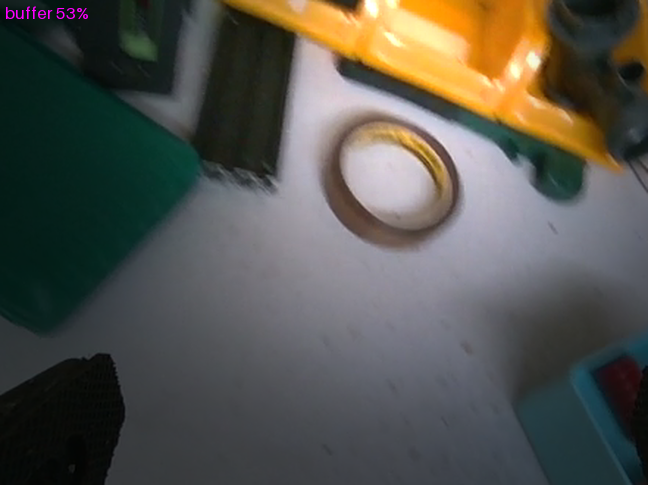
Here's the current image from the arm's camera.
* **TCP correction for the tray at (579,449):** Right 4.3 in; down 7.6 in.
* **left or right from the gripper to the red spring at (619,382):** Right.
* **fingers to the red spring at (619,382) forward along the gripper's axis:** 8.5 in.
